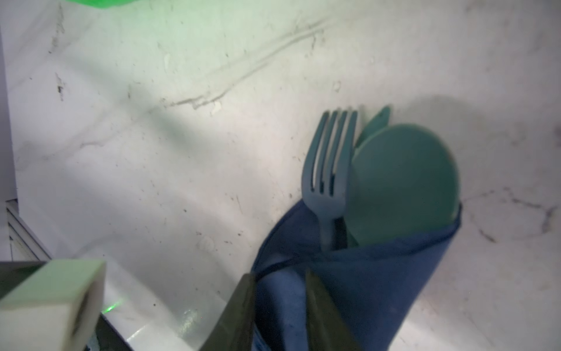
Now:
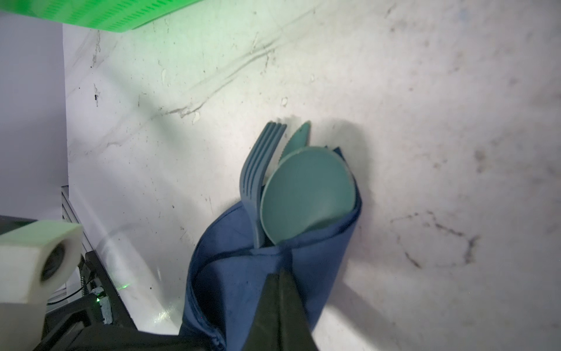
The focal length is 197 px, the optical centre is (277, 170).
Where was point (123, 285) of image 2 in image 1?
[109, 306]
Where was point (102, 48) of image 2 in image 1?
[68, 29]
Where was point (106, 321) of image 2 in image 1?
[92, 350]
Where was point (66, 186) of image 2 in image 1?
[13, 200]
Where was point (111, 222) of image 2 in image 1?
[90, 236]
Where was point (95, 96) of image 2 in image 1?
[59, 88]
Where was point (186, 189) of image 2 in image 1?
[203, 189]
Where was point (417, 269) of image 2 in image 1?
[492, 244]
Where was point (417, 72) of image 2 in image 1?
[495, 51]
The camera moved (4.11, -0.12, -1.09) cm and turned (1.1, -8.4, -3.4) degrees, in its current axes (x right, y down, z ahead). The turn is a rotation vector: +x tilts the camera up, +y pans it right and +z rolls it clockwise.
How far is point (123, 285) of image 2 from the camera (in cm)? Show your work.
Match in image 1: (109, 306)
Lens distortion: small, but non-square pixels can throw off triangulation
Depth ≈ 26.5 cm
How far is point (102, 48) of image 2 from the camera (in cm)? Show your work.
Match in image 1: (68, 29)
Lens distortion: small, but non-square pixels can throw off triangulation
Depth ≈ 23.7 cm
